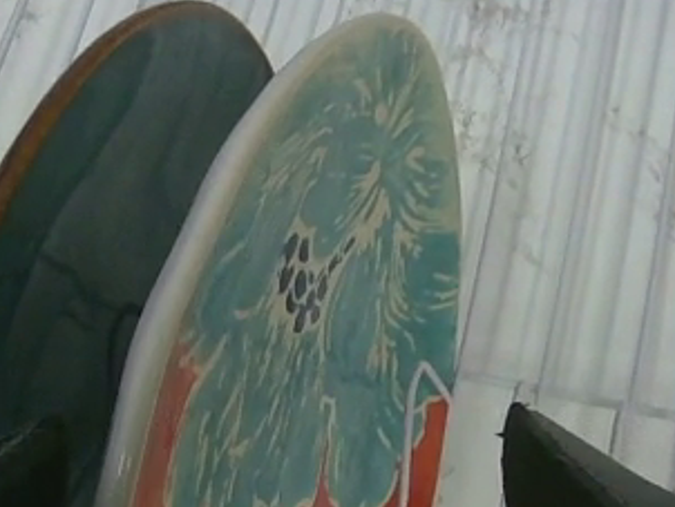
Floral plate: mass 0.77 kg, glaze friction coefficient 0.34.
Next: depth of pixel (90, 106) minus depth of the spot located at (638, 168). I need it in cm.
-20.2 cm.
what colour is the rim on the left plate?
The left plate's rim is brown.
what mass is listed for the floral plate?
0.77 kg
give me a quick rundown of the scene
Two plates overlap in front of a pale ridged surface, a plain dark teal one with a brown rim on the left and a teal and red floral one on the right. A thin white bent piece crosses the front of the floral plate near the bottom. Dark gripper fingers show at the lower left and lower right corners.
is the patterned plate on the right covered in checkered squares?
No, it has a floral, petal-like pattern rather than checkered squares.
